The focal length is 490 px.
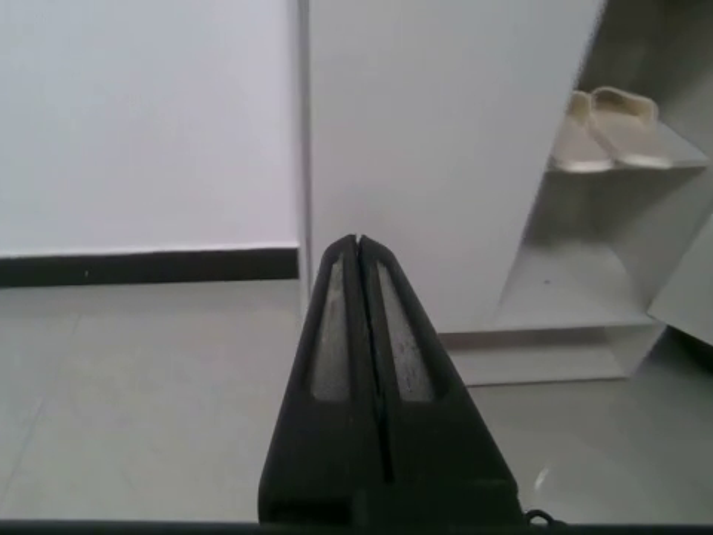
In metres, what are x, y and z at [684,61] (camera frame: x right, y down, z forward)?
(0.372, -0.234, 0.580)

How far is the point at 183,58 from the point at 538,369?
652 mm

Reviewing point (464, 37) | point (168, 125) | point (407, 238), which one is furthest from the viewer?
point (168, 125)

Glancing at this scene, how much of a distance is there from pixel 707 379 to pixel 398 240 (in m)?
0.576

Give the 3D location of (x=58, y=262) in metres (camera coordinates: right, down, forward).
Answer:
(-0.484, -0.009, 0.746)

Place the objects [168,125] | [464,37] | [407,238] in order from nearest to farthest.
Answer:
1. [464,37]
2. [407,238]
3. [168,125]

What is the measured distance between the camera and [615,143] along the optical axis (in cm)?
54.6

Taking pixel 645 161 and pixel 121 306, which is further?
pixel 121 306

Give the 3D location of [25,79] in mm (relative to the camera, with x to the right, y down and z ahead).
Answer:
(-424, -242, 586)

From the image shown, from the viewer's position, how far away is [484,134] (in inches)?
17.59

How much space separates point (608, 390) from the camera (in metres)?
0.730

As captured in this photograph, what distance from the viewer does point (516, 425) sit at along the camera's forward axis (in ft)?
2.223

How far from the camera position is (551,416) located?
692 millimetres

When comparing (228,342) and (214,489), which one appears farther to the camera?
(228,342)

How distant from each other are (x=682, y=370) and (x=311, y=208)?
652mm

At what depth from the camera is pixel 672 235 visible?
0.602 meters

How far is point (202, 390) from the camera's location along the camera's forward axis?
67.3 centimetres

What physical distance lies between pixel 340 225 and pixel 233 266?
1.209ft

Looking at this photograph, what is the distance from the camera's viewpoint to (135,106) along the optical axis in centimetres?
62.7

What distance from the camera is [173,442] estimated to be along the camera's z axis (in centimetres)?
61.8

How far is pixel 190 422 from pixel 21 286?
1.310 ft

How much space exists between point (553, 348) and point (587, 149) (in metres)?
0.318

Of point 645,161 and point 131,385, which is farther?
point 131,385
